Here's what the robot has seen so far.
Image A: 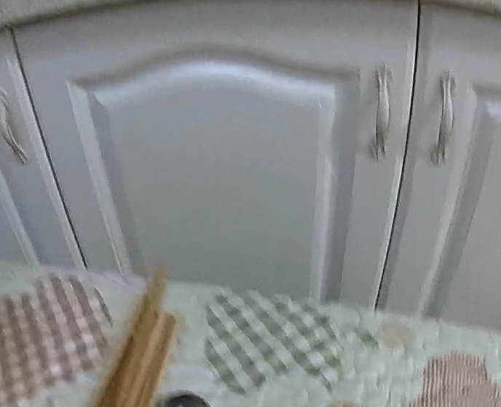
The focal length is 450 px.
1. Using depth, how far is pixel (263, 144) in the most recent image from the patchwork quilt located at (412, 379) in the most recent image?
Somewhere around 31.3 centimetres.
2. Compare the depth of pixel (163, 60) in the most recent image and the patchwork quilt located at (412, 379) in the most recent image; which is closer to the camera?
Pretty sure it's the patchwork quilt located at (412, 379) in the most recent image.
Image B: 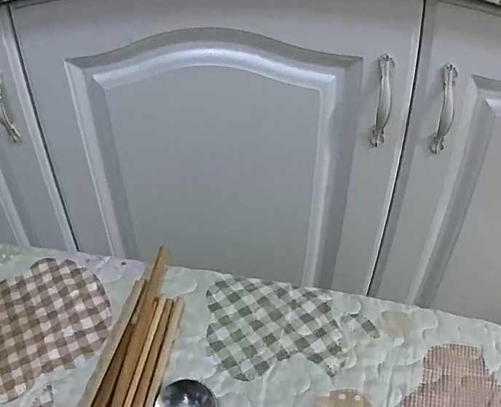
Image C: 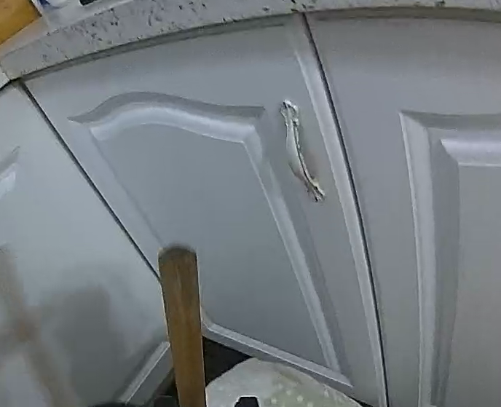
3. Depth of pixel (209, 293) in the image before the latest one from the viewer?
Pixel (209, 293) in the image before the latest one sits about 34.2 centimetres away.
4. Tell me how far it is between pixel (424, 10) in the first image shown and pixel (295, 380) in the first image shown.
Best guess: 36.7 centimetres.
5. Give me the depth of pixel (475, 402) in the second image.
Approximately 26.2 centimetres.
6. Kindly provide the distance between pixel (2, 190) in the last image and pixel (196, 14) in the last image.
I'd say 41.4 centimetres.
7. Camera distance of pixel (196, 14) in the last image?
Pixel (196, 14) in the last image sits about 32.2 centimetres away.
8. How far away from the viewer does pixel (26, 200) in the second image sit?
The camera is 59.8 centimetres from pixel (26, 200) in the second image.
